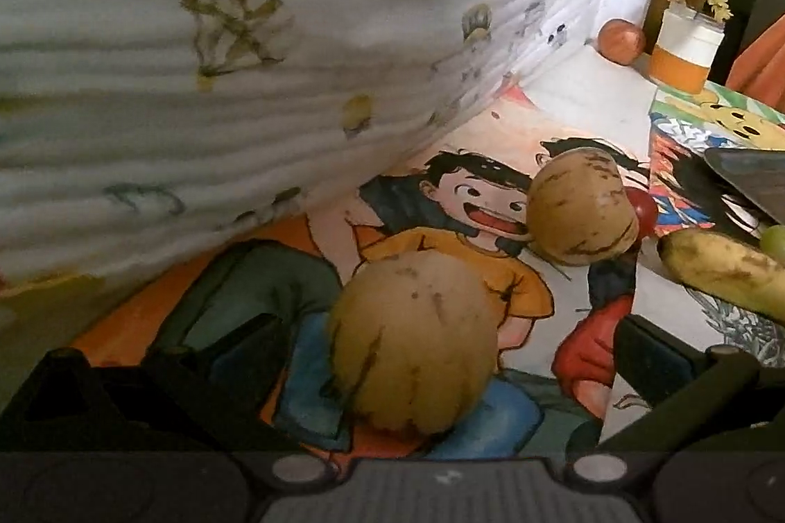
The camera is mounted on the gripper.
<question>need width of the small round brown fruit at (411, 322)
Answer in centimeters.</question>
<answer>4.5</answer>
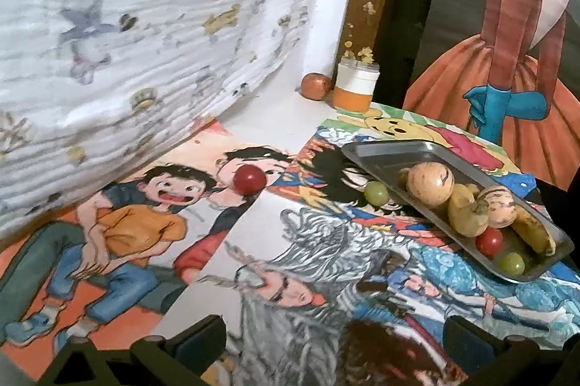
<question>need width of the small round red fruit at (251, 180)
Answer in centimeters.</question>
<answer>3.3</answer>
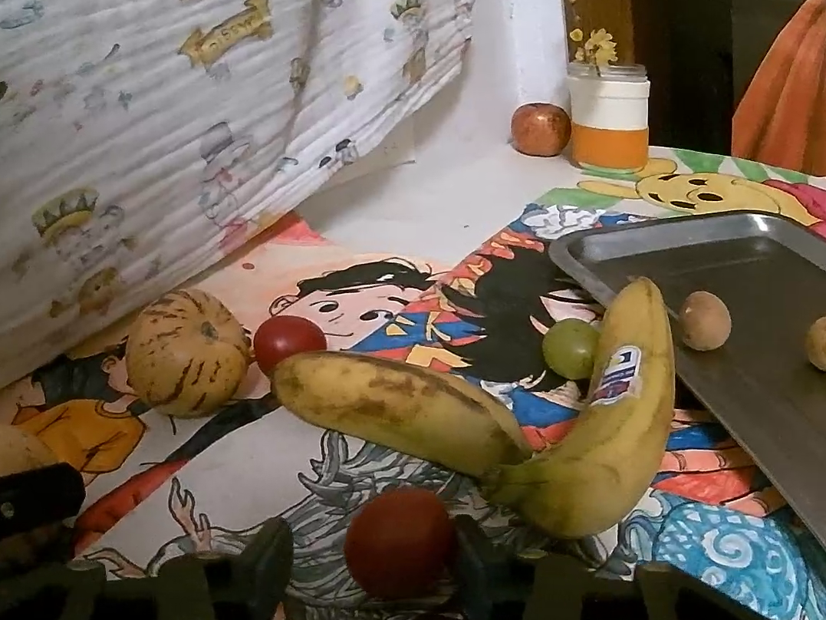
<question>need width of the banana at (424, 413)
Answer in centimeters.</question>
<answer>3.0</answer>
